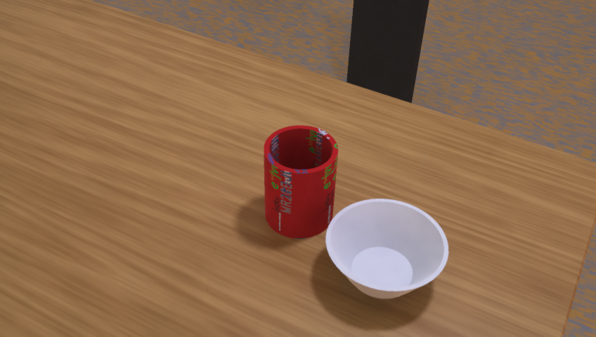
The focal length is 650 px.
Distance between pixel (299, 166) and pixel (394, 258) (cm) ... 11.0
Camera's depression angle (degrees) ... 42
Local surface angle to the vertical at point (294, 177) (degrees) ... 0
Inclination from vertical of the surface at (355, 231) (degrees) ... 29
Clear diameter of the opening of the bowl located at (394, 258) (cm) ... 8.5
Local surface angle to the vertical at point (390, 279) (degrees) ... 90
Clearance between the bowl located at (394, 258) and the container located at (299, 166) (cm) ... 1.5
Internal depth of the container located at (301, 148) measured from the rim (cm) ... 6.6
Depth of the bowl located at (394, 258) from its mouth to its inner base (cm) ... 3.3
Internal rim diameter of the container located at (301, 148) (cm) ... 4.9
